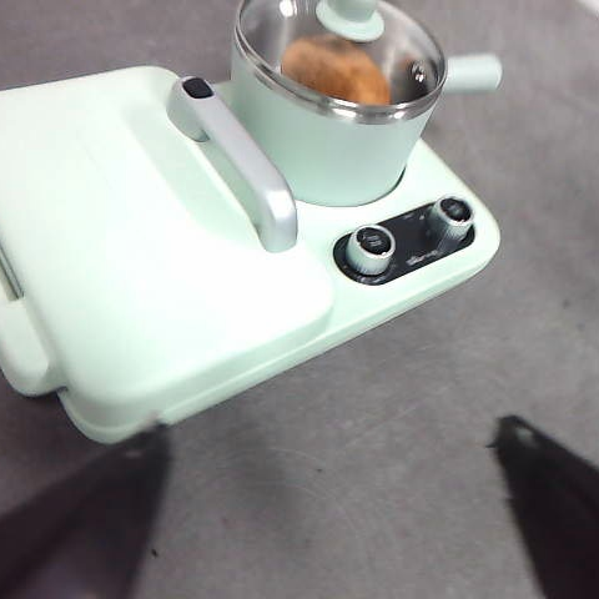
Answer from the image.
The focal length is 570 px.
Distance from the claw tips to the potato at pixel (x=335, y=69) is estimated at 34.7 cm.
